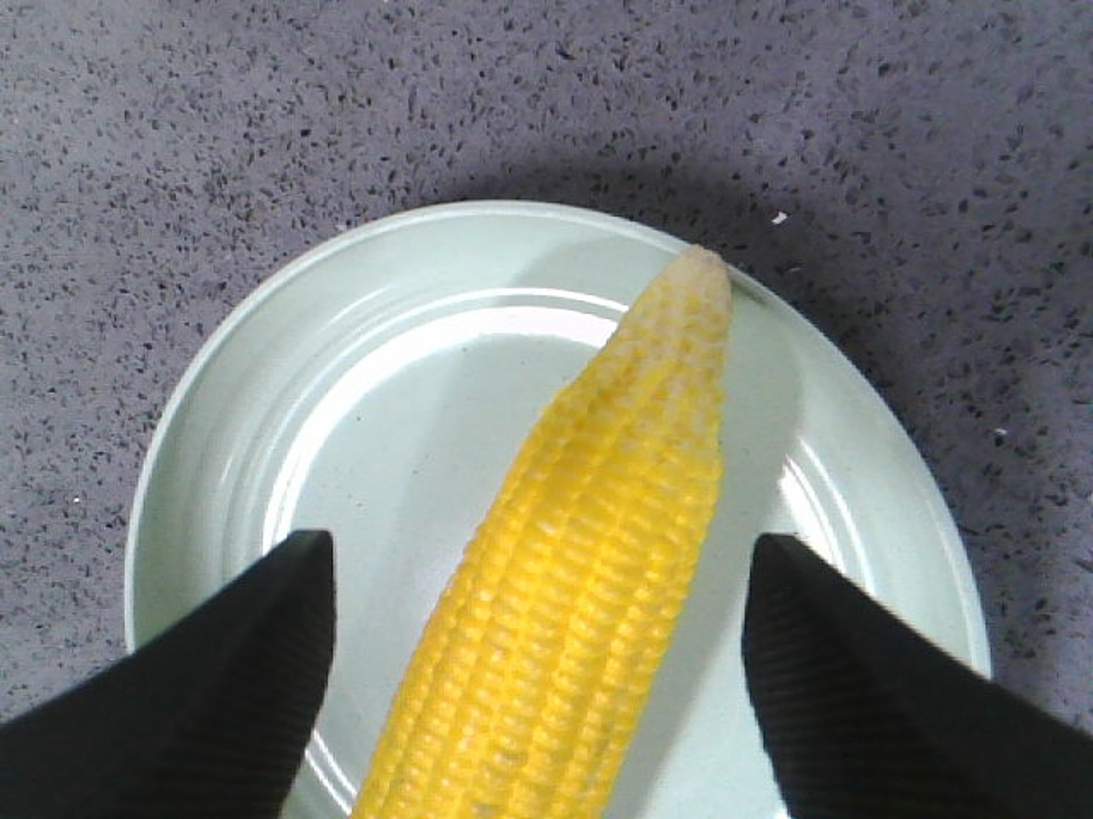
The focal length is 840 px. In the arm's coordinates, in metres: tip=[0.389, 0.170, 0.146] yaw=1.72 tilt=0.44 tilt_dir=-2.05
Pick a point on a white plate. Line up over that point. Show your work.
White plate: pixel (362, 401)
Going straight down, the gripper lands at: (609, 534)
Gap right in the image ≈ -0.074 m
Gap up in the image ≈ 0.014 m
Image right, in the arm's axes = (cos(yaw), sin(yaw)) = (cos(1.72), sin(1.72)) = (-0.149, 0.989)
Image up, in the arm's axes = (-sin(yaw), cos(yaw)) = (-0.989, -0.149)
Move = gap right · image right + gap up · image up = -0.074 · (-0.149, 0.989) + 0.014 · (-0.989, -0.149) = (-0.003, -0.075) m
Target = tip + move = (0.389, 0.170) + (-0.003, -0.075) = (0.386, 0.095) m
Distance to move = √((-0.003)² + (-0.075)²) = 0.075 m
Lined up before the move (within 0.02 m)? 0.075 ≥ 0.02, so no
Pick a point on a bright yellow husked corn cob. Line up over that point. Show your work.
Bright yellow husked corn cob: pixel (521, 695)
Going straight down, the gripper lands at: (609, 534)
Gap right in the image ≈ -0.014 m
Gap up in the image ≈ -0.030 m
Image right, in the arm's axes = (cos(yaw), sin(yaw)) = (cos(1.72), sin(1.72)) = (-0.149, 0.989)
Image up, in the arm's axes = (-sin(yaw), cos(yaw)) = (-0.989, -0.149)
Move = gap right · image right + gap up · image up = -0.014 · (-0.149, 0.989) + (-0.030) · (-0.989, -0.149) = (0.032, -0.009) m
Target = tip + move = (0.389, 0.170) + (0.032, -0.009) = (0.421, 0.161) m
Distance to move = √(0.032² + (-0.009)²) = 0.033 m
Lined up before the move (within 0.02 m)? 0.033 ≥ 0.02, so no
